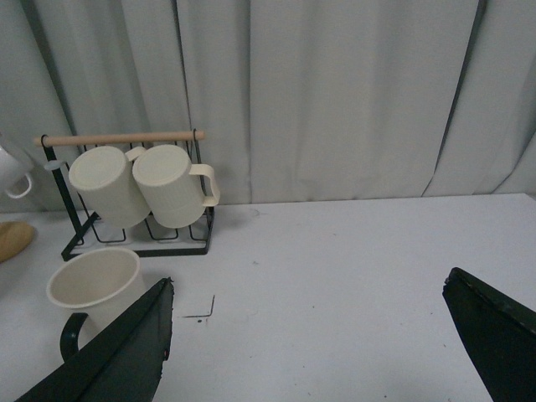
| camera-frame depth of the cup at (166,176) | 42.2 cm. |
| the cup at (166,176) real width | 9.3 cm. |
